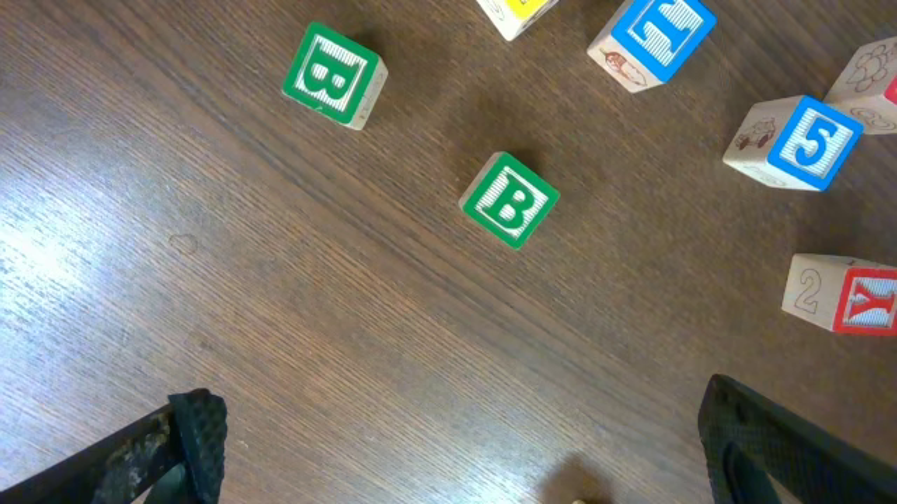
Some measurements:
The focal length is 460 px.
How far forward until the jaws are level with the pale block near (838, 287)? 10.1 cm
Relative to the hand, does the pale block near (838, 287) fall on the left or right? right
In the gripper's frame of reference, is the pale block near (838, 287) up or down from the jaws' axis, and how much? down by 2.9 cm
